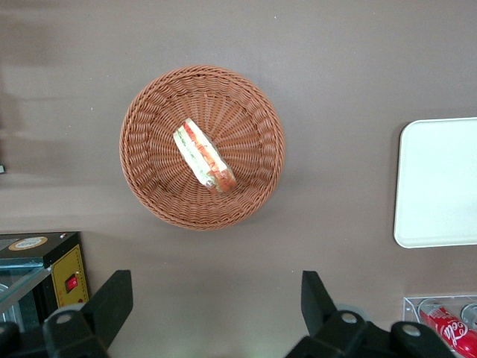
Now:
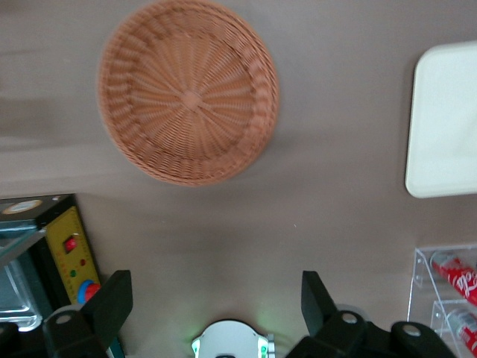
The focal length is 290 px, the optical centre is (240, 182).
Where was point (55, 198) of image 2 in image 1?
[62, 236]
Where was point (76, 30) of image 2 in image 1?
[104, 84]
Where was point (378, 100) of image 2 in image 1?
[370, 160]
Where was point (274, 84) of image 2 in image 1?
[281, 142]
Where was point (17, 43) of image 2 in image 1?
[48, 92]
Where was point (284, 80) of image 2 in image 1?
[288, 138]
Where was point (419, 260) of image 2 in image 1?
[408, 308]
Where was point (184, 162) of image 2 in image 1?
[192, 207]
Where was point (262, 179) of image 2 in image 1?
[264, 225]
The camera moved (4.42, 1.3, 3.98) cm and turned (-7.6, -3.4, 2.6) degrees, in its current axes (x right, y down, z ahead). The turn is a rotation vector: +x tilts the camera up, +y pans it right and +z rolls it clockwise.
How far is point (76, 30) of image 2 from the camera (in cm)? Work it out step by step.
Same point in image 1: (104, 84)
Lens distortion: small
Without the rotation = (104, 84) rotated by (7.6, 3.4, -2.6) degrees = (113, 48)
Parallax in x = 113 - 76 = 37 px
Pixels from centre = 113 - 240 = -127 px
Depth = (focal length · move right - pixels from centre · move ahead) / parallax = (290 · 4.42 - (-127) · 3.98) / 37 = (1281.8 - (-505.46)) / 37 = 1787.26 / 37 = 48.3 cm
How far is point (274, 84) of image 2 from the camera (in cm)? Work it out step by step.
Same point in image 1: (281, 142)
Lens distortion: small
Without the rotation = (281, 142) rotated by (7.6, 3.4, -2.6) degrees = (297, 99)
Parallax in x = 297 - 274 = 23 px
Pixels from centre = 297 - 240 = 57 px
Depth = (focal length · move right - pixels from centre · move ahead) / parallax = (290 · 4.42 - 57 · 3.98) / 23 = (1281.8 - 226.86) / 23 = 1054.94 / 23 = 45.9 cm
